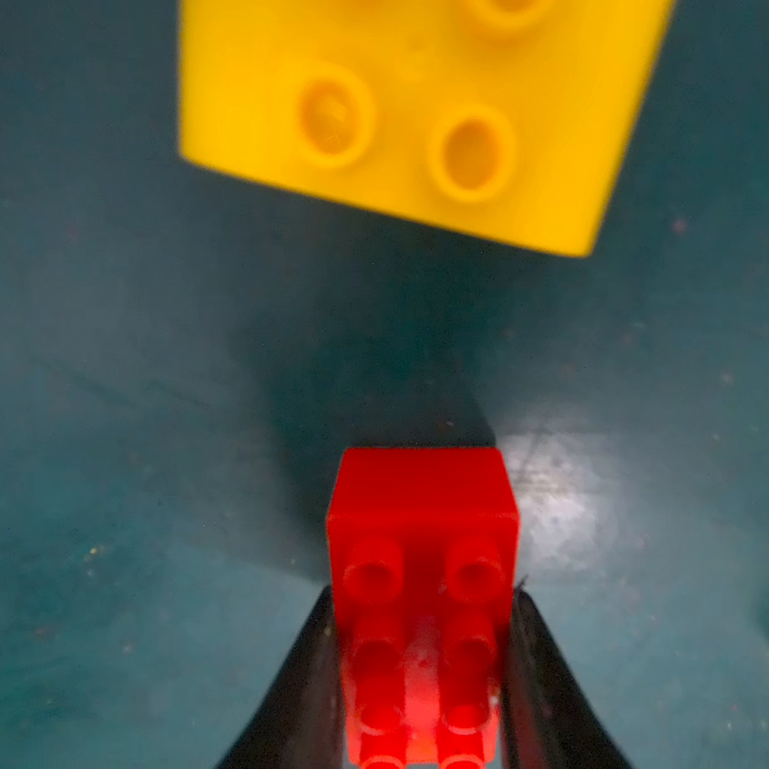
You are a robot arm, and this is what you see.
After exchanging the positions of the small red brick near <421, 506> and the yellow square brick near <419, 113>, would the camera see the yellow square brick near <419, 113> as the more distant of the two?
yes

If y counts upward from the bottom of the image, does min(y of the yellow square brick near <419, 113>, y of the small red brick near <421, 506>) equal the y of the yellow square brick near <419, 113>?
no

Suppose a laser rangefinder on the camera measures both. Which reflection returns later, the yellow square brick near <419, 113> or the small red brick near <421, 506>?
the small red brick

